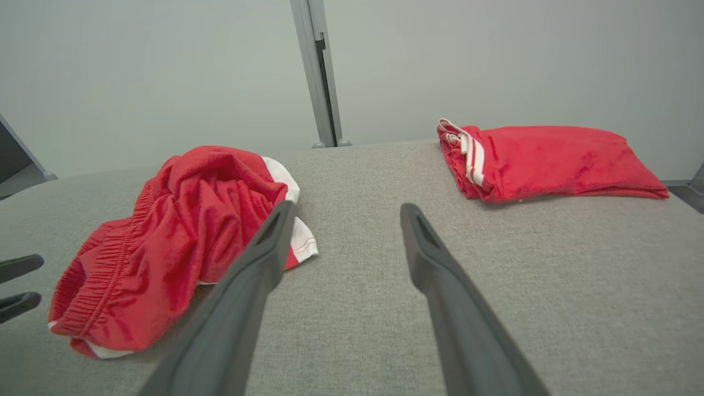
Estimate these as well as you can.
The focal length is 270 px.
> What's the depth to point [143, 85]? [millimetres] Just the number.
677
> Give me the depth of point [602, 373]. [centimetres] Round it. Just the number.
15
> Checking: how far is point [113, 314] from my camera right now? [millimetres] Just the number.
171
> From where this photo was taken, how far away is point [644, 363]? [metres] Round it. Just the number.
0.15
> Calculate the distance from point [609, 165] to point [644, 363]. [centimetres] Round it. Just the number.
21
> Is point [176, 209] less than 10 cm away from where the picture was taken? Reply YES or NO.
NO.
